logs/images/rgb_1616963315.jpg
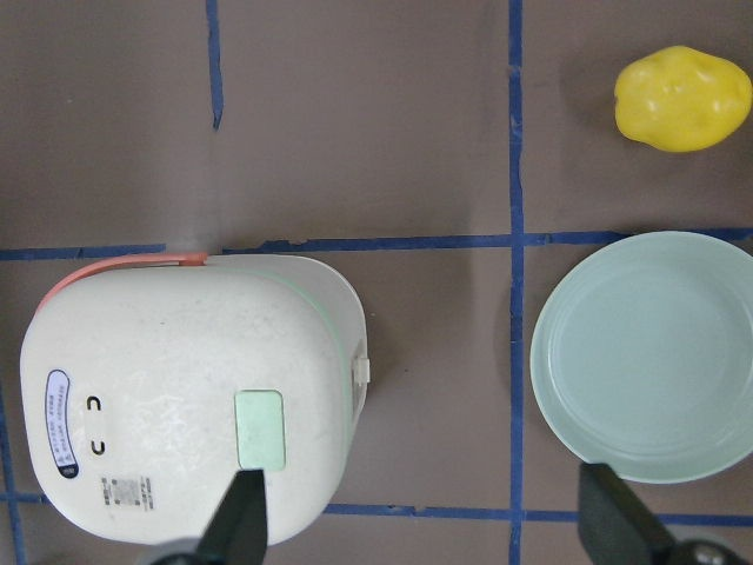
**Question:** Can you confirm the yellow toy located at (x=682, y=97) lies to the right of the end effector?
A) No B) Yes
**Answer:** B) Yes

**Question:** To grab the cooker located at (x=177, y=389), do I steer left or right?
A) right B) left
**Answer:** B) left

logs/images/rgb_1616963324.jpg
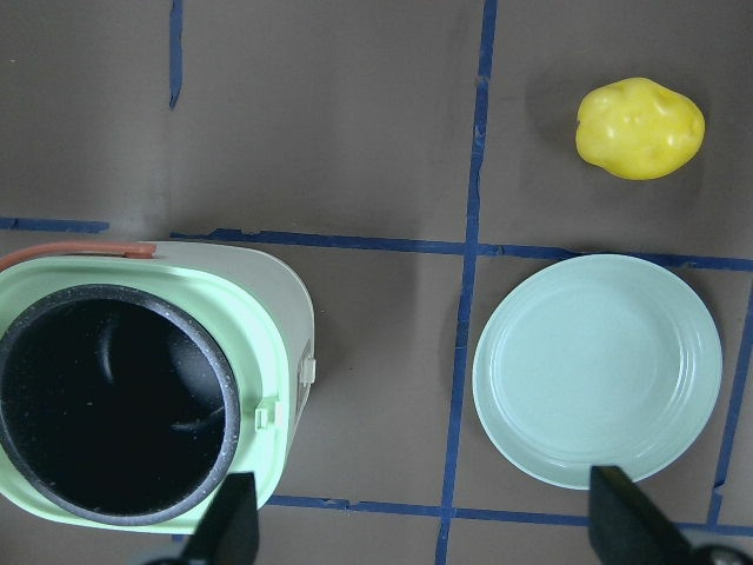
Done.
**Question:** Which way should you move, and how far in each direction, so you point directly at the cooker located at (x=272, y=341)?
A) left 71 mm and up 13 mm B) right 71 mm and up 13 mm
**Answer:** A) left 71 mm and up 13 mm

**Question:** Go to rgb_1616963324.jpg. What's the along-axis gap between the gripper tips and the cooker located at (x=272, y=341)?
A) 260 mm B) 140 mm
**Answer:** B) 140 mm

